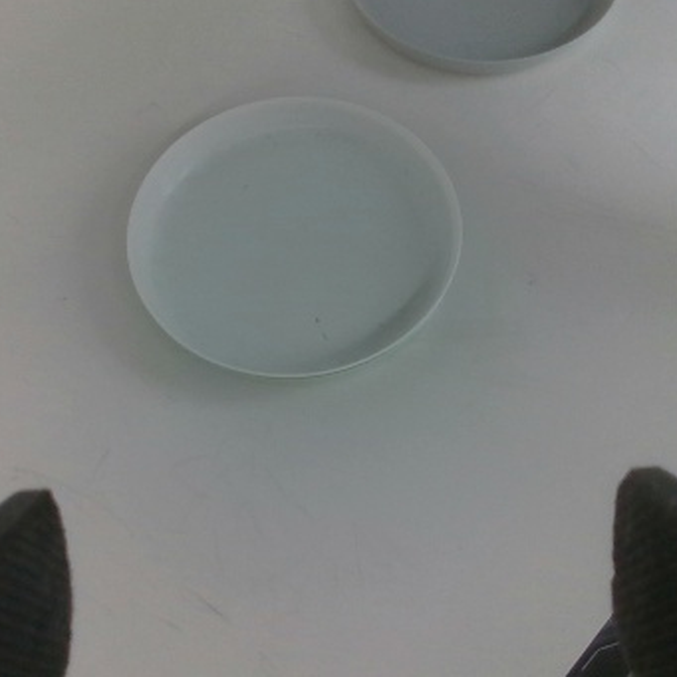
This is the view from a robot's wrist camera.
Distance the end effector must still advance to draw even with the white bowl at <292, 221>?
42.4 centimeters along the approach axis.
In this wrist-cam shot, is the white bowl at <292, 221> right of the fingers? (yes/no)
no
